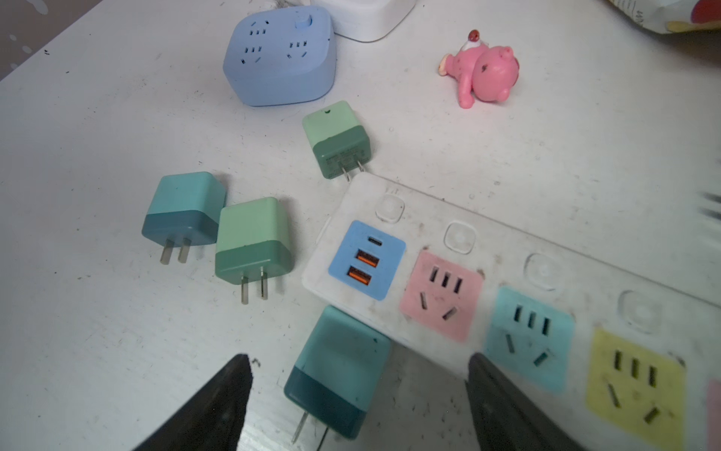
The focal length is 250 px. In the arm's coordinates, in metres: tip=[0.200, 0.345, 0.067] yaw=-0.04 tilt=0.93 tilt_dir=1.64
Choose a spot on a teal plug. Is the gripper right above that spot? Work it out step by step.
Teal plug: at (337, 371)
Where the gripper would land: (366, 362)
Error right in the image ≈ -0.014 m
Error up in the image ≈ -0.003 m
Image right, in the arm's axes = (cos(yaw), sin(yaw)) = (cos(-0.04), sin(-0.04)) = (0.999, -0.040)
Image up, in the arm's axes = (-sin(yaw), cos(yaw)) = (0.040, 0.999)
Move = error right · image right + error up · image up = -0.014 · (0.999, -0.040) + (-0.003) · (0.040, 0.999) = (-0.014, -0.002) m
Target = tip + move = (0.200, 0.345) + (-0.014, -0.002) = (0.186, 0.343) m
Distance to move = √((-0.014)² + (-0.002)²) = 0.014 m
Lined up (within 0.02 m)? 0.014 < 0.02, so yes
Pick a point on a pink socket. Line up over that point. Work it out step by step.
Pink socket: at (440, 293)
Where the gripper would land: (366, 362)
Error right in the image ≈ 0.039 m
Error up in the image ≈ 0.030 m
Image right, in the arm's axes = (cos(yaw), sin(yaw)) = (cos(-0.04), sin(-0.04)) = (0.999, -0.040)
Image up, in the arm's axes = (-sin(yaw), cos(yaw)) = (0.040, 0.999)
Move = error right · image right + error up · image up = 0.039 · (0.999, -0.040) + 0.030 · (0.040, 0.999) = (0.040, 0.028) m
Target = tip + move = (0.200, 0.345) + (0.040, 0.028) = (0.240, 0.373) m
Distance to move = √(0.040² + 0.028²) = 0.049 m
Lined up before the move (within 0.02 m)? 0.049 ≥ 0.02, so no
